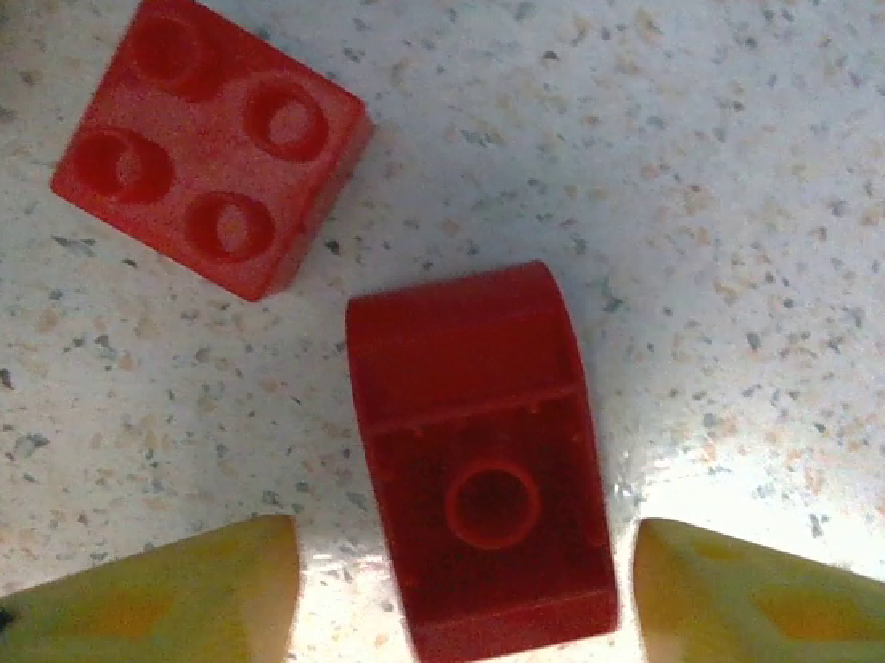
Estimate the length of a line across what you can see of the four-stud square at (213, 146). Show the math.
True size: about 3.2 cm
Edges: (156, 249), (270, 46)
Size in pixels = sqrt((270 - 156)^2 + (249 - 46)^2) = 233 px
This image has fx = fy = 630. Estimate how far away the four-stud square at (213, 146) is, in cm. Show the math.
Depth = focal length * true size / size in pixels = 630 * 3.2 / 233 = 8.7 cm
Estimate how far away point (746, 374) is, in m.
0.110
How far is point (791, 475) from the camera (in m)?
0.113
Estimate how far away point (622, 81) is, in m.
0.102
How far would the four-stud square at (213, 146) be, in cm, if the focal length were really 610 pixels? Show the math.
Depth = focal length * true size / size in pixels = 610 * 3.2 / 233 = 8.4 cm
